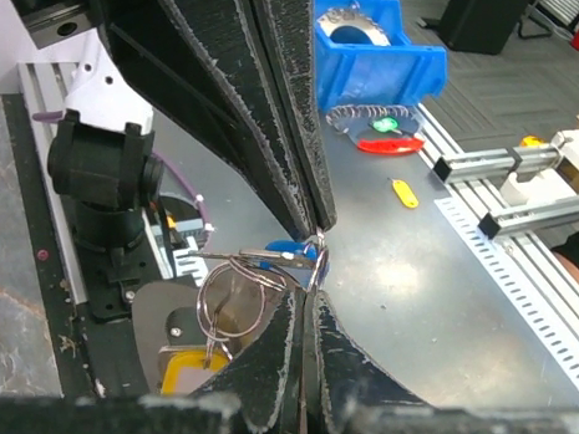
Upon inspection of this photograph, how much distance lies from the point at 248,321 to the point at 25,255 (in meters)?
0.427

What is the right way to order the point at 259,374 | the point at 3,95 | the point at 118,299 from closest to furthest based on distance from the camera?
the point at 259,374 < the point at 118,299 < the point at 3,95

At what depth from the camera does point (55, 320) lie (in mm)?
479

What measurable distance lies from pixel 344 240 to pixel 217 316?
0.476 meters

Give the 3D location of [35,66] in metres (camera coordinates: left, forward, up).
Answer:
(0.330, 0.717, 0.196)

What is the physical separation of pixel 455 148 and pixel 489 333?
0.346m

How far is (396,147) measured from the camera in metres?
0.786

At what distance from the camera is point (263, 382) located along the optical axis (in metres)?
0.083

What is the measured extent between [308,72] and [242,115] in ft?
0.064

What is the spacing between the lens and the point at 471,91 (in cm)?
281.2

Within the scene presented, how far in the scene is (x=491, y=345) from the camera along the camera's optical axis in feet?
1.905

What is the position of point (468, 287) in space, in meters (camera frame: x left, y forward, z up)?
(-0.214, 0.631, -0.085)

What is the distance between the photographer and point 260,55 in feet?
0.416

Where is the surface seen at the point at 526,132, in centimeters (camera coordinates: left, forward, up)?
(-117.7, 263.3, 42.1)

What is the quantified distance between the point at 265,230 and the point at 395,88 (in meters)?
0.359

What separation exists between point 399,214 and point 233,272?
1.822ft

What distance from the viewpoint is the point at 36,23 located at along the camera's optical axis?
15.1 centimetres

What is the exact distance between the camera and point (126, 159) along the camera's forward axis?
438mm

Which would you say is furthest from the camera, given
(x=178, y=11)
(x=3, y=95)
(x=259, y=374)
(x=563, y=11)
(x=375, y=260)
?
(x=563, y=11)

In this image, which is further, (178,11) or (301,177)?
(301,177)

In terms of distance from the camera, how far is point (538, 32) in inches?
145.70

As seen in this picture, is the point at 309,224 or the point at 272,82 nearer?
the point at 272,82

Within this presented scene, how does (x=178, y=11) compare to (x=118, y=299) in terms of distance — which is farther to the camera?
(x=118, y=299)
